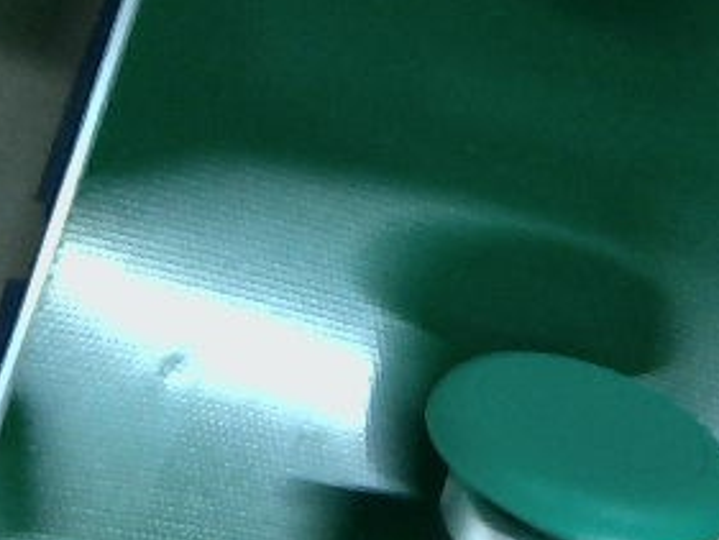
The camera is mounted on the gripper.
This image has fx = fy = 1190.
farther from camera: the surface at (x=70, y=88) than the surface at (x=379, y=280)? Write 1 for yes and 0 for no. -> 1
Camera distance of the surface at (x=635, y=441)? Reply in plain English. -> The estimated depth of the surface at (x=635, y=441) from the camera is 14.9 cm.
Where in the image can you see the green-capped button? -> (x=576, y=461)
